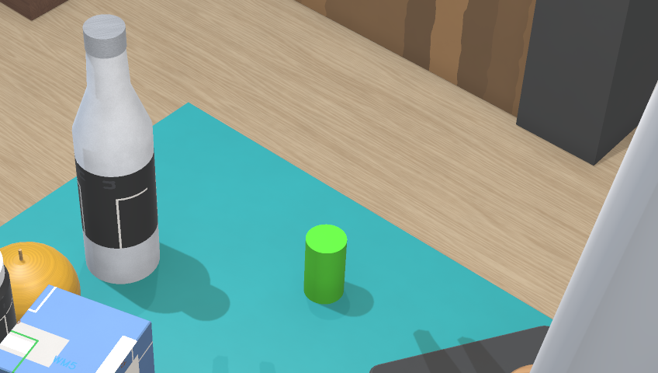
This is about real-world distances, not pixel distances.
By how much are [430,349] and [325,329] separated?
83mm

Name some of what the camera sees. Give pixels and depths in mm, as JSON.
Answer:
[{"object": "bottle", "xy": [115, 162], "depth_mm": 1065}]

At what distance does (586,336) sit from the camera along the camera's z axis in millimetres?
494

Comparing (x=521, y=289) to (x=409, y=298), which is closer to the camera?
(x=409, y=298)

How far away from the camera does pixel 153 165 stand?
1.10 m

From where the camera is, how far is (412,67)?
2.58 metres

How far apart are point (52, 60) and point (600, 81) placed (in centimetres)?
96.2

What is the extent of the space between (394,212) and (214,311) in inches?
46.52

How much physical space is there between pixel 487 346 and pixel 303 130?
136.0cm

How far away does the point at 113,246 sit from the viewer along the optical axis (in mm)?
1123

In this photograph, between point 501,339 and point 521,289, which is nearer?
point 501,339

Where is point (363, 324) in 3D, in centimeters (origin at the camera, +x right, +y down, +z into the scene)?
(2.7, 10.8, 113.0)

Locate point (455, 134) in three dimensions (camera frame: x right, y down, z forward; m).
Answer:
(0.216, -0.088, 2.445)

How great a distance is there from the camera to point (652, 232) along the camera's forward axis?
0.44 m

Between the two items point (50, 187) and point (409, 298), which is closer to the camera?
point (409, 298)

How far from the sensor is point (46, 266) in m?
1.06

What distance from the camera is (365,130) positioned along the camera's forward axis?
8.023 ft

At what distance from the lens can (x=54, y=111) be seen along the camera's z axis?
2450 millimetres
